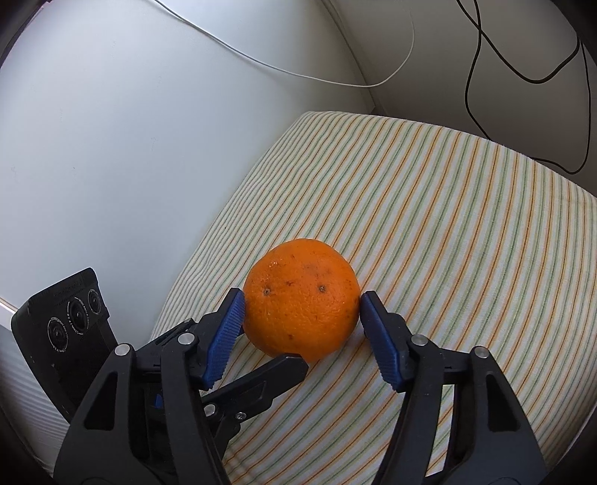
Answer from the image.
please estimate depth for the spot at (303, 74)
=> Approximately 27 cm
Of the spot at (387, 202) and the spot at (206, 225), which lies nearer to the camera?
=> The spot at (387, 202)
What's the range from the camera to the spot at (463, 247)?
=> Approximately 11 cm
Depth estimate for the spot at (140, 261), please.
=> Approximately 22 cm
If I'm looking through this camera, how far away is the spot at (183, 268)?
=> Approximately 25 cm
